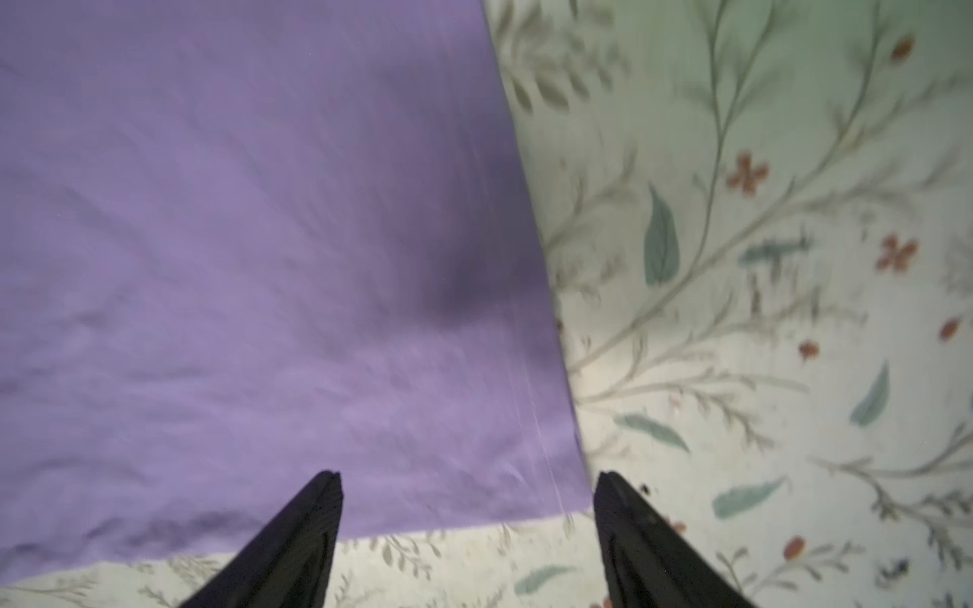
In the end effector's own frame, reaching the cloth near [275, 292] takes a move of 3.0 in to the left, 1.1 in up and 2.5 in forward.
